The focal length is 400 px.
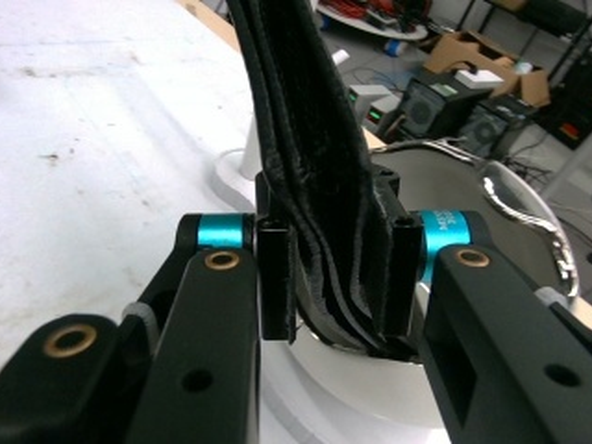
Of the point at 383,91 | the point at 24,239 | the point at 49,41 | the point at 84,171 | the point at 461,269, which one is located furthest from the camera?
the point at 383,91

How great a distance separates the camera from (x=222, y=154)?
0.304m

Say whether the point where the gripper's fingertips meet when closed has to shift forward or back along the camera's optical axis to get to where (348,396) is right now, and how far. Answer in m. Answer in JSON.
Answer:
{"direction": "forward", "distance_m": 0.050}

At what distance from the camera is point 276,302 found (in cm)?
9.3

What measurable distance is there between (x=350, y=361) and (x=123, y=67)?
36.0 cm

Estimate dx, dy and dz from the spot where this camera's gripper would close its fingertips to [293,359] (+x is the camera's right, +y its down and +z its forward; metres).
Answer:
(-0.009, 0.059, 0.085)

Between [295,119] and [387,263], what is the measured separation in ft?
0.127

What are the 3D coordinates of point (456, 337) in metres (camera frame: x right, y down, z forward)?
(0.030, 0.021, 0.075)

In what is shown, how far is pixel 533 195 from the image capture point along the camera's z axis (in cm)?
16.6

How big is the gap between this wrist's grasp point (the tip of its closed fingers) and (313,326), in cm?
4.1

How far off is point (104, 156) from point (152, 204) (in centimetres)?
6.0

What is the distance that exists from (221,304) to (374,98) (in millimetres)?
1765

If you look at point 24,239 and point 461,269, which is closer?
point 461,269

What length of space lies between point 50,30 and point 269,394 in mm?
420

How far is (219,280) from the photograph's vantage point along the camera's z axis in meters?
0.071

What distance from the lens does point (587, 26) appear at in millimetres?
2166

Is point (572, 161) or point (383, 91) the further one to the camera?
point (383, 91)

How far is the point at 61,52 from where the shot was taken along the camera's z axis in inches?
14.80

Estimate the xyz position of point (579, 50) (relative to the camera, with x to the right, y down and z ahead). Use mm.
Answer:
(1590, -959, 2251)

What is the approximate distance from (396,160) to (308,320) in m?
0.113

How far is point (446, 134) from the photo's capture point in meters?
1.532

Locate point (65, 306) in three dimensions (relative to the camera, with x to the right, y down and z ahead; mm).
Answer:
(-117, 43, 201)

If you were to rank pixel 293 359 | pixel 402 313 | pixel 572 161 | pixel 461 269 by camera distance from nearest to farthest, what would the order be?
pixel 461 269 < pixel 402 313 < pixel 293 359 < pixel 572 161

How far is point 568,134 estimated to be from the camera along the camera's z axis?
2.208m

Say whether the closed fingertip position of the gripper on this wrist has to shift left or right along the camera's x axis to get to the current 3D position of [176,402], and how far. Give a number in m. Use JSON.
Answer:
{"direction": "left", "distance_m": 0.022}

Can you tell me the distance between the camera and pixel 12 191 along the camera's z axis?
24.4 centimetres

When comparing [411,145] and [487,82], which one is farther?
[487,82]
